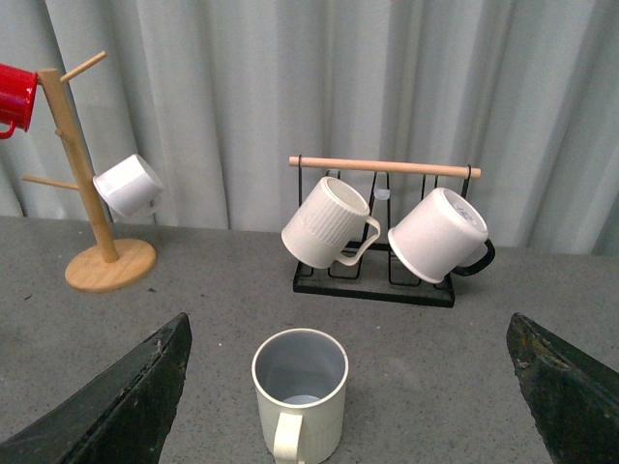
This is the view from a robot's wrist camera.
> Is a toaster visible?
no
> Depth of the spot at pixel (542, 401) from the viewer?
about 3.4 in
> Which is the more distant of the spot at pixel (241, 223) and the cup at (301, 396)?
the spot at pixel (241, 223)
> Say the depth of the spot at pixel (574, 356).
about 3.1 in
